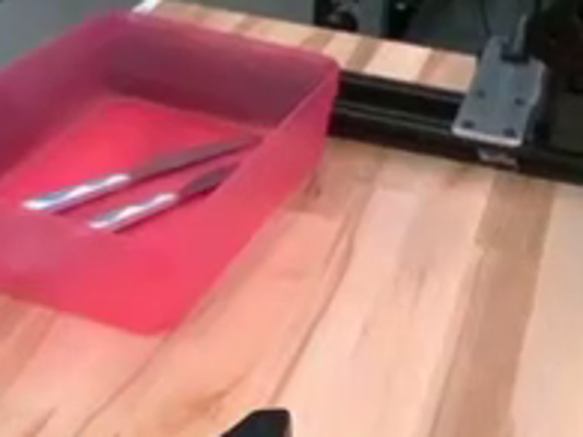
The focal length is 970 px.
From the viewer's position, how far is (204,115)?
726 millimetres

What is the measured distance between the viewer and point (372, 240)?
0.604 m

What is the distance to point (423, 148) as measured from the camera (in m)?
0.697

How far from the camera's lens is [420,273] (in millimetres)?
578

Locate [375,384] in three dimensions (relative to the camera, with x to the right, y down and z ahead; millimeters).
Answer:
(44, 86, 494)

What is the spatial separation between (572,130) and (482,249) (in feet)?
0.428

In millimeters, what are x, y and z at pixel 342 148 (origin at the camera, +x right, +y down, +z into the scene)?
(38, -50, 701)

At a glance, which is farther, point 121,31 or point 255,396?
point 121,31

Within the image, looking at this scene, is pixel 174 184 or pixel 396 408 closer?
pixel 396 408

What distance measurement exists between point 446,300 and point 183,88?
27.9cm

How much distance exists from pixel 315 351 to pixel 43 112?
0.274 metres

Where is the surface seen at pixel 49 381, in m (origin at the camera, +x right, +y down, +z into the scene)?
(-0.119, 0.081, 0.489)

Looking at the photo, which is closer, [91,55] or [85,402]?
[85,402]

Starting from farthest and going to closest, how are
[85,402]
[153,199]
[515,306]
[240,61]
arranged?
[240,61] > [153,199] > [515,306] > [85,402]

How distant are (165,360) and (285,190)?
0.546 feet

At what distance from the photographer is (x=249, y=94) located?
0.710m

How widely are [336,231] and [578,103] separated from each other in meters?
0.194

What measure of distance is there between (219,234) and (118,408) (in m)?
0.117

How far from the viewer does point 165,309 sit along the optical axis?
0.513 m

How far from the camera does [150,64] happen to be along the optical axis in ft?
2.397

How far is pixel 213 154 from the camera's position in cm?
67.4

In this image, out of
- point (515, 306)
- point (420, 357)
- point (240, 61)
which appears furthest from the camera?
point (240, 61)

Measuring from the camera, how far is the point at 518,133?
0.687 m
